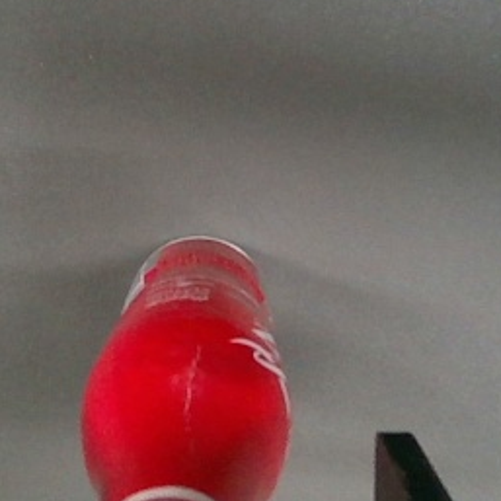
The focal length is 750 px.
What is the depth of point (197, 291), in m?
0.20
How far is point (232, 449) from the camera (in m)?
0.15
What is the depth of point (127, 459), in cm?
14.8
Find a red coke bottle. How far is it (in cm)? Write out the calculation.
Location: (186, 402)
Opposite edges: (85, 445), (286, 452)
Size in pixels = sqrt((286 - 85)**2 + (452 - 445)**2) = 201 px
Actual size ~ 4.4 cm
Depth = focal length * actual size / size in pixels = 750 * 4.4 / 201 = 16.4 cm
